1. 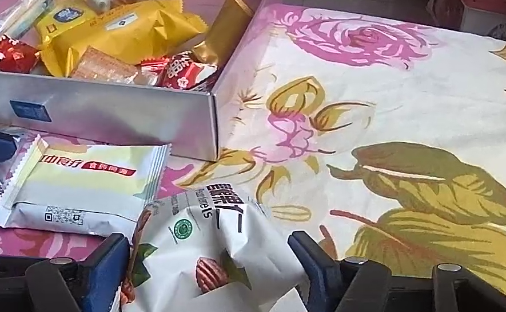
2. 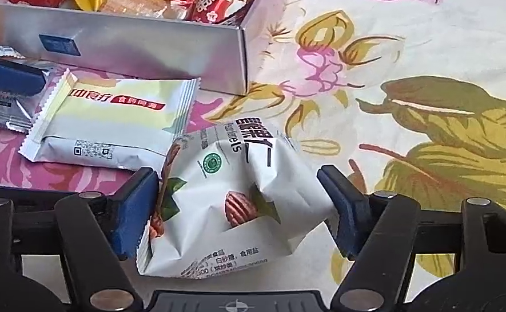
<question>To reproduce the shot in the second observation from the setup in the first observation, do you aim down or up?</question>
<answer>Down.</answer>
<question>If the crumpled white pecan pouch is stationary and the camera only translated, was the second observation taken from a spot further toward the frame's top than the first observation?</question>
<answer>No.</answer>
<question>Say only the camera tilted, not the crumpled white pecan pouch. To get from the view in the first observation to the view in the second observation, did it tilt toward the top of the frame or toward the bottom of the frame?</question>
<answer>Toward the bottom of the frame.</answer>
